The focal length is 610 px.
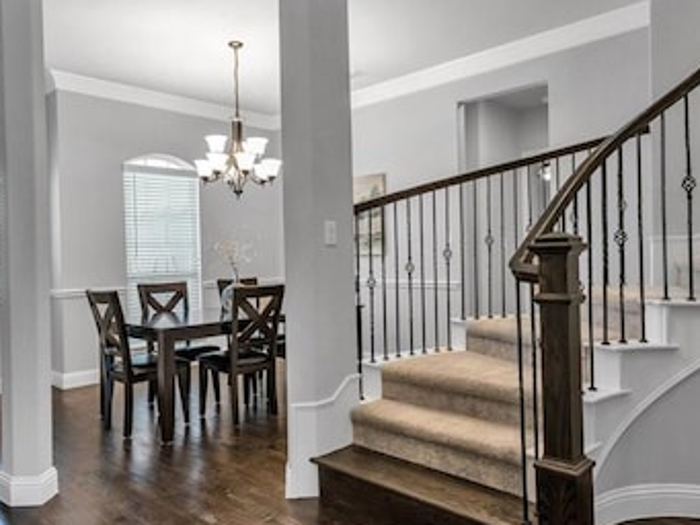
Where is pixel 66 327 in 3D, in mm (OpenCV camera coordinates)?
(-2597, 590, 5564)

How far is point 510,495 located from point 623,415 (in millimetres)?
600

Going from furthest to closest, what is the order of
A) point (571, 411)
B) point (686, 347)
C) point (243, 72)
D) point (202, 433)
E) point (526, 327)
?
point (243, 72) → point (202, 433) → point (526, 327) → point (686, 347) → point (571, 411)

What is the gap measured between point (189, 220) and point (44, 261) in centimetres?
363

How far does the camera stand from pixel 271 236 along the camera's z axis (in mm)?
7364

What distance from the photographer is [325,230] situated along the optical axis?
2986mm

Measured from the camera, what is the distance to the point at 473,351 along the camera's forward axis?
358 centimetres

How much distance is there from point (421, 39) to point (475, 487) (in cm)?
365

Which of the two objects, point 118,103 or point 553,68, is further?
point 118,103

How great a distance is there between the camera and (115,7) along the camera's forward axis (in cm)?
408

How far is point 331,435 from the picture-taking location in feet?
10.0

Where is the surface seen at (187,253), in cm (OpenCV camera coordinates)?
(-175, -10, 654)

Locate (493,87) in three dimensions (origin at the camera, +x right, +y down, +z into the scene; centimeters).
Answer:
(128, -157, 536)

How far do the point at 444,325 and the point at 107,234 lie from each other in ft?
11.1

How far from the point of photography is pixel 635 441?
269cm

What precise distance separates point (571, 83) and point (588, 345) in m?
2.72

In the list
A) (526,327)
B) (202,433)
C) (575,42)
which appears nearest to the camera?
(526,327)

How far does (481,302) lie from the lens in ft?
18.6

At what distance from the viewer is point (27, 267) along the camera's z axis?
295 centimetres

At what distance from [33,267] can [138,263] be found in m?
3.25

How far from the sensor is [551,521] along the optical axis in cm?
208

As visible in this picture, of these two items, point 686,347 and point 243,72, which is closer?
point 686,347

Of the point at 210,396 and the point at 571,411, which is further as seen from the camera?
the point at 210,396
